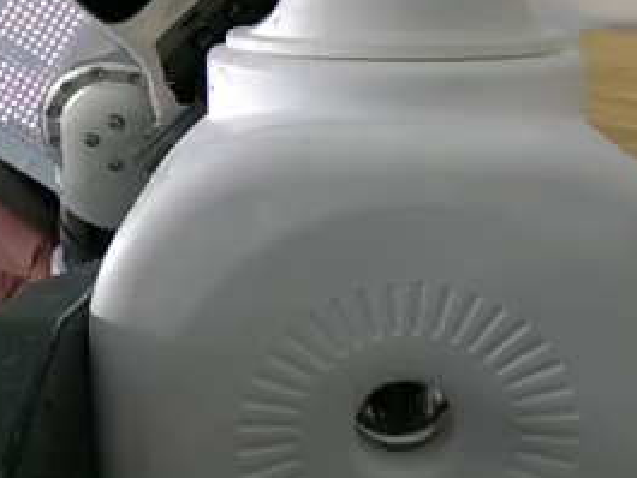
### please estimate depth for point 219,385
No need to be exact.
3 inches

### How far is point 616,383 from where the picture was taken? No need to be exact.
3 inches

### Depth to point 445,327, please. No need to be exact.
3 inches

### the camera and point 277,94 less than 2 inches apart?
no

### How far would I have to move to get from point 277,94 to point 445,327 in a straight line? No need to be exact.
1 inch

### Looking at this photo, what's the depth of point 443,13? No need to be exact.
3 inches

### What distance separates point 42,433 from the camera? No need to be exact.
3 inches

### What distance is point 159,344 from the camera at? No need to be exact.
3 inches

